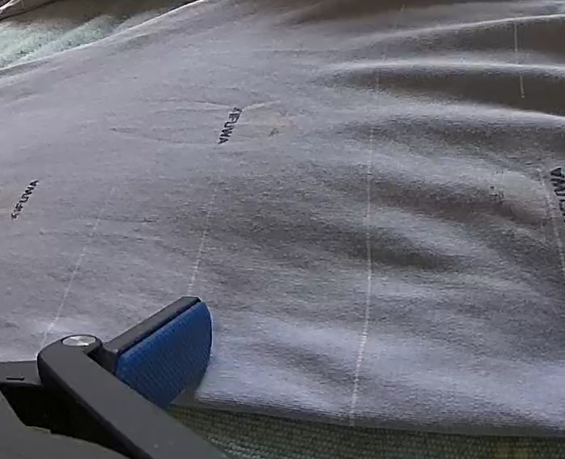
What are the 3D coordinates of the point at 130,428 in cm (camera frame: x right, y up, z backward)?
(-2.0, -2.5, -7.2)

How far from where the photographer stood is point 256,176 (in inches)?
7.61

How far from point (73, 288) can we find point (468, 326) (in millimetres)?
118

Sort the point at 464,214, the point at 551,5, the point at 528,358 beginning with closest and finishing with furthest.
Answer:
the point at 528,358, the point at 464,214, the point at 551,5

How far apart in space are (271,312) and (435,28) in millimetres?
132

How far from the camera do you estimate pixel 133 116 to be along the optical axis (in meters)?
0.24

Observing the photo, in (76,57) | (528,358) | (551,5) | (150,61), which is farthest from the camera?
(76,57)

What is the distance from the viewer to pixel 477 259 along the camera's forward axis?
15.4cm

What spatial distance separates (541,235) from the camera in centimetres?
15.3

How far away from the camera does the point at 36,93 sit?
0.28m

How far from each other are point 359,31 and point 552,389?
16.4 centimetres

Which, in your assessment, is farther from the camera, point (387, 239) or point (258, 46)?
point (258, 46)

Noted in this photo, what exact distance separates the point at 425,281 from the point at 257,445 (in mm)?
60

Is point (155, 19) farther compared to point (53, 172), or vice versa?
point (155, 19)

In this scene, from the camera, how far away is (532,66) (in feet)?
0.63

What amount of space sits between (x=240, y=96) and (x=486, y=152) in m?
0.10

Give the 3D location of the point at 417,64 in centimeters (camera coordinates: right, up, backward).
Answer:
(4.7, 5.9, -20.7)

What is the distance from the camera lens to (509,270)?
14.9cm

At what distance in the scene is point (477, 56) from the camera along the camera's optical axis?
20.5 centimetres

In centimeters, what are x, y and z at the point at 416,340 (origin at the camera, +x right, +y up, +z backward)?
(3.2, -2.7, -14.4)

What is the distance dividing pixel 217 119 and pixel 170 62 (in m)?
0.06

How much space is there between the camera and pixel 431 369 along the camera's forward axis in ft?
0.45

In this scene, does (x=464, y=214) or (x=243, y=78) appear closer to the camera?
(x=464, y=214)
